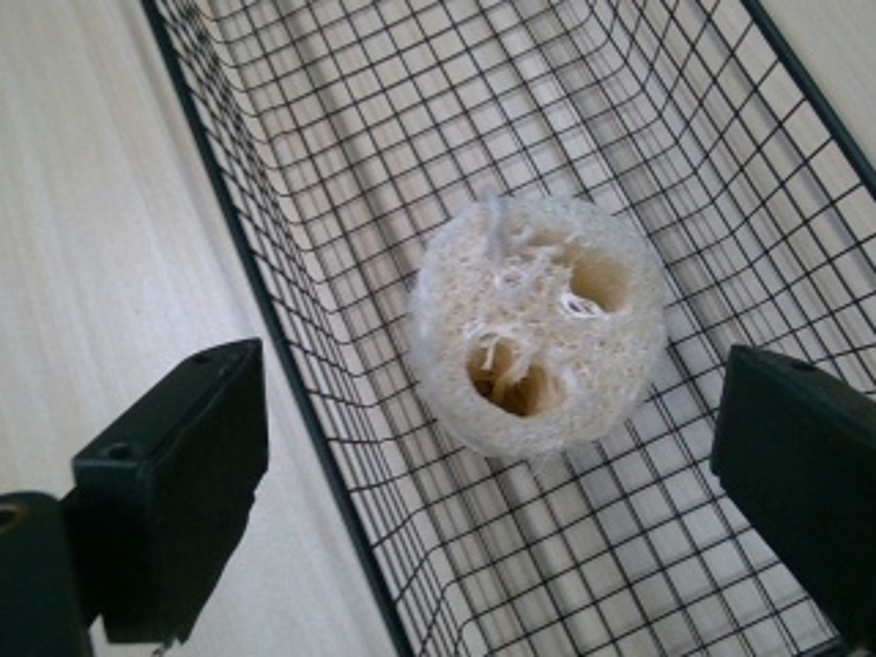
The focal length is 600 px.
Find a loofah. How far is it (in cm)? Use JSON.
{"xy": [537, 327], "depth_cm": 13.8}
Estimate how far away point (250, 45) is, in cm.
25.5
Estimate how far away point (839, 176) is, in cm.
21.9
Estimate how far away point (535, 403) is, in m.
0.14
